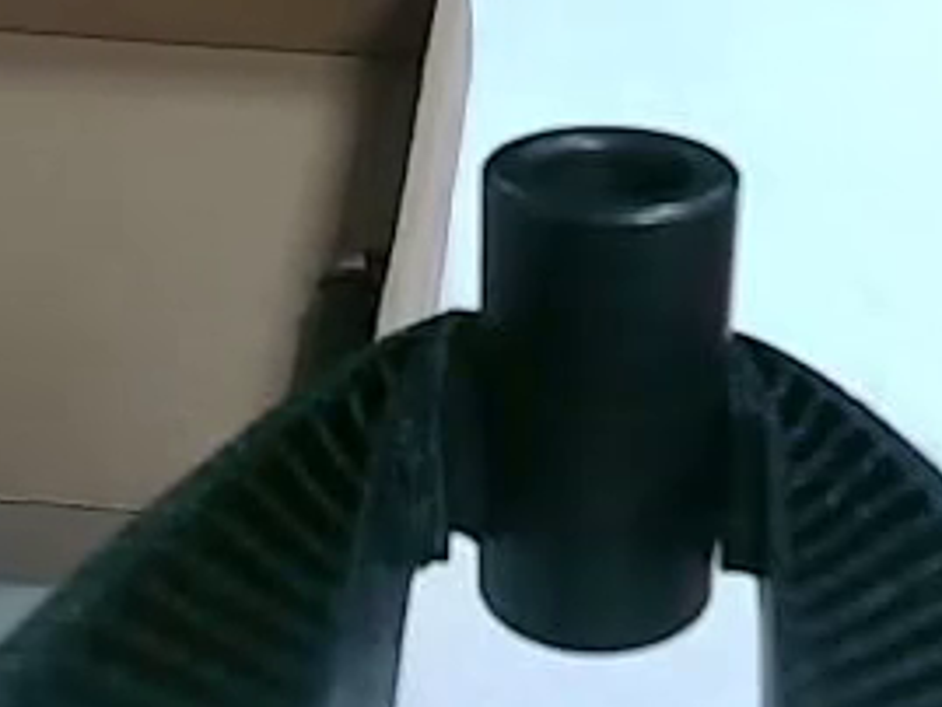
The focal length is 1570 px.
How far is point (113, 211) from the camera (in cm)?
39.3
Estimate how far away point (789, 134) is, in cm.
41.2
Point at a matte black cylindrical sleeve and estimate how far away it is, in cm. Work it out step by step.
Pixel: (614, 337)
Endpoints: (606, 649), (611, 131)
Span in pixels = sqrt((611 - 606)**2 + (649 - 131)**2) = 518 px
Physical span ~ 4.7 cm
Distance = focal length * physical span / span in pixels = 1570 * 4.7 / 518 = 14.2 cm
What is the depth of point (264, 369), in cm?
36.9
